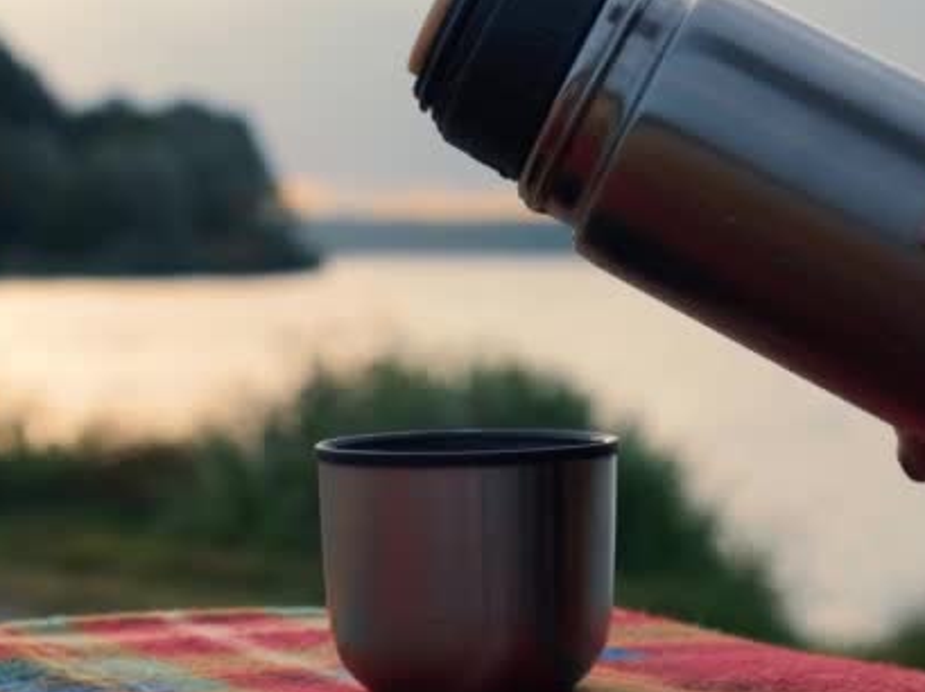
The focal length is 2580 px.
**Looking at this picture, how long is the metal cup rim? Use a full sentence.**
The longest measurement of the metal cup rim is around 7.5 cm.

**depth from camera for the metal cup rim
Use a full sentence.**
The depth of the metal cup rim is 66.8 cm.

